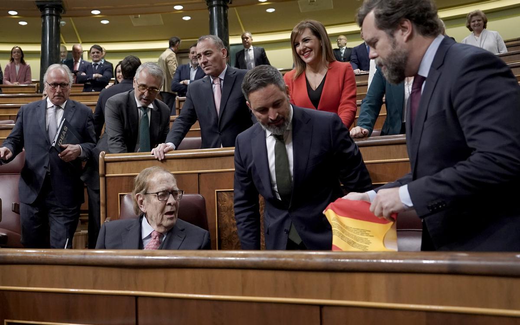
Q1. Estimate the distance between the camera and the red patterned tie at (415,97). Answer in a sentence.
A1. From where the picture was taken, the red patterned tie at (415,97) is about 247 cm away.

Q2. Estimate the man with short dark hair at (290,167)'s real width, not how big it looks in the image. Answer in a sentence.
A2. The real width of the man with short dark hair at (290,167) is roughly 48 cm.

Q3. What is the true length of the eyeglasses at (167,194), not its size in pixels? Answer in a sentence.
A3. Measured end to end, the eyeglasses at (167,194) are approximately 16 cm.

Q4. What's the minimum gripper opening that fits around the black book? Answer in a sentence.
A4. The black book has a width of 14 cm.

